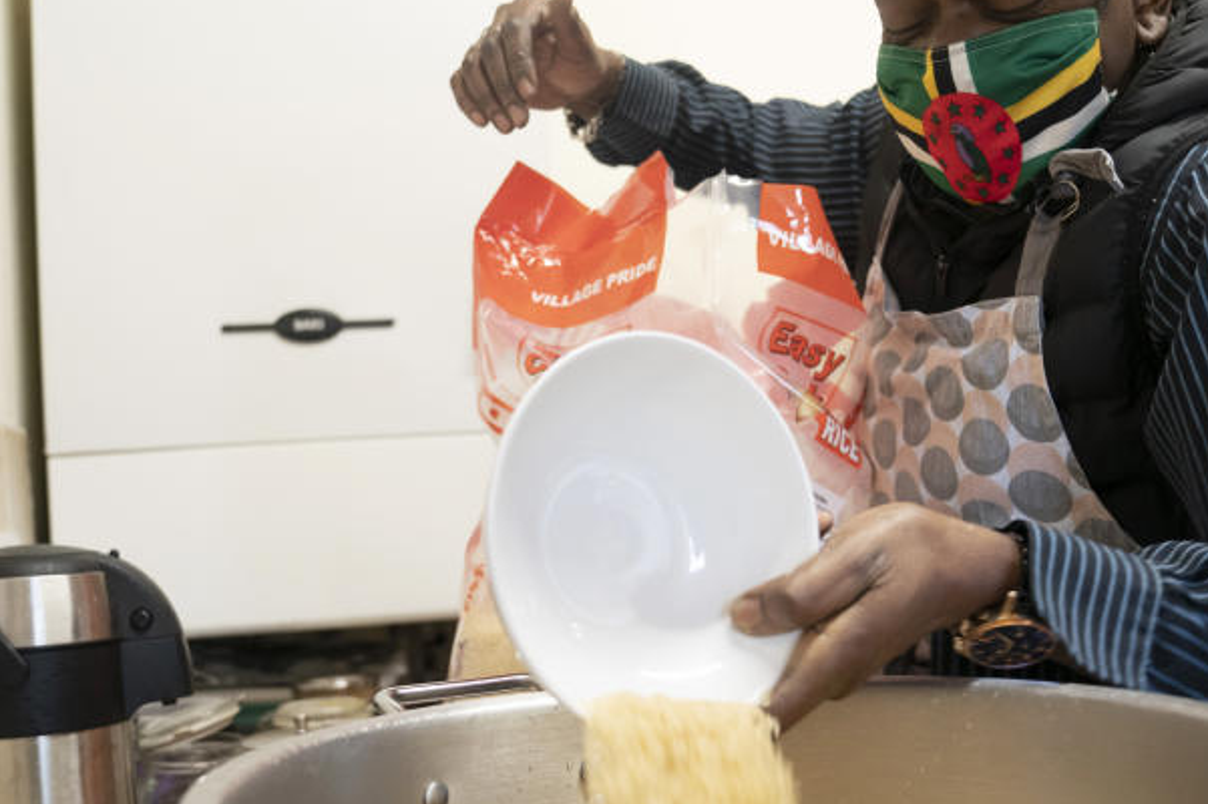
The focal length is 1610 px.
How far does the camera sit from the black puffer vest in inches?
36.5
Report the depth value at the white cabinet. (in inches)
57.7
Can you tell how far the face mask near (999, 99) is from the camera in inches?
37.9
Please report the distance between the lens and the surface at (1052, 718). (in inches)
30.7
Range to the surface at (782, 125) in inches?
52.3
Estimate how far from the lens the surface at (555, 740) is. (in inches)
33.6
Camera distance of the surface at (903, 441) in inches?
42.6
